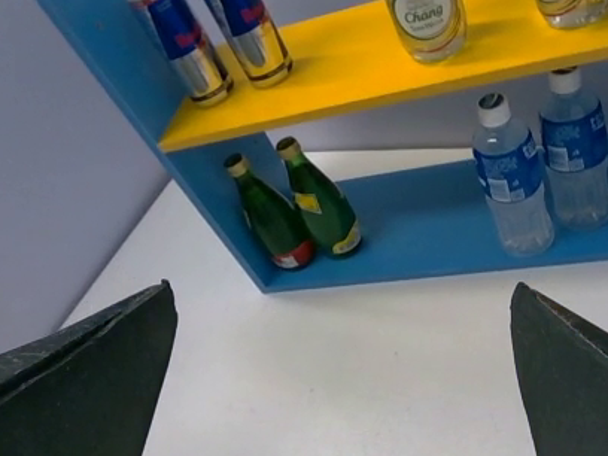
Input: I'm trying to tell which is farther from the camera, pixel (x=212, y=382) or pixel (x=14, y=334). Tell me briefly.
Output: Pixel (x=14, y=334), by depth.
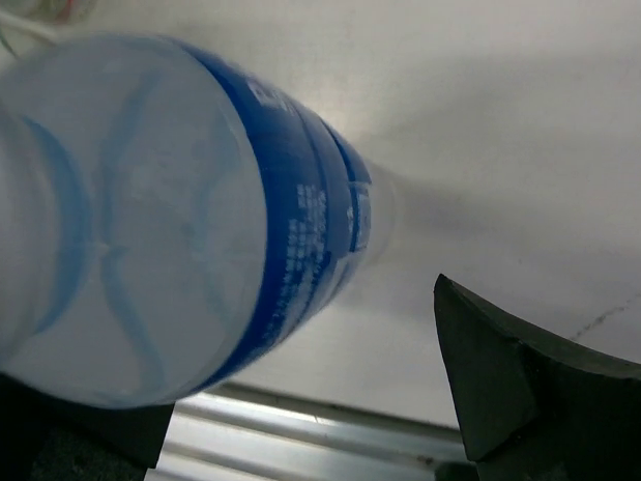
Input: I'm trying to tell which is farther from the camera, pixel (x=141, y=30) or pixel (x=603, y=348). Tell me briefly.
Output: Pixel (x=141, y=30), by depth.
